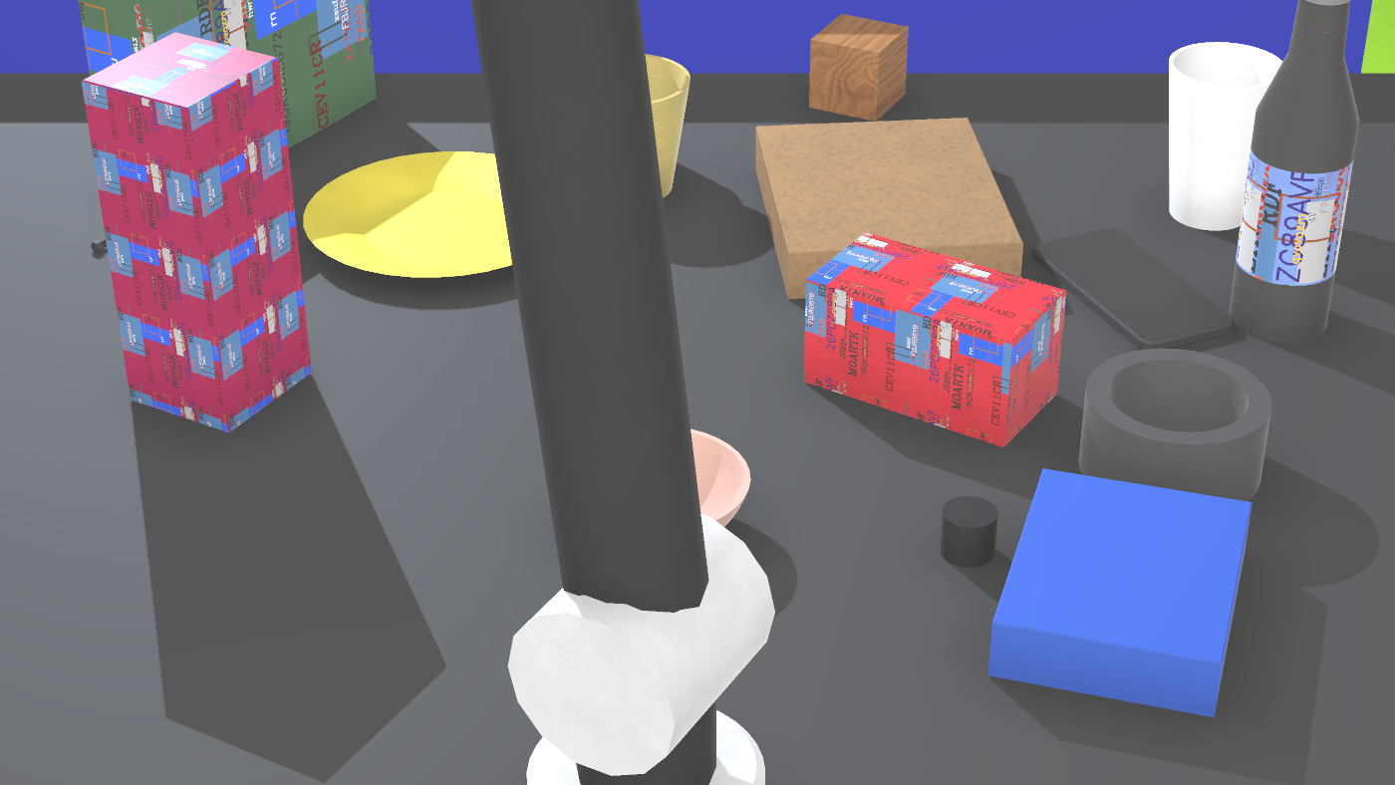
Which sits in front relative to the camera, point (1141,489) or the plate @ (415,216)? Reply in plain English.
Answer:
The nearer one is point (1141,489).
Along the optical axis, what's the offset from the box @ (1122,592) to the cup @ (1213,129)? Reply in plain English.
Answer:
Around 0.35 metres, I think.
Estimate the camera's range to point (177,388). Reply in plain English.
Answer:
The depth is 1.34 metres.
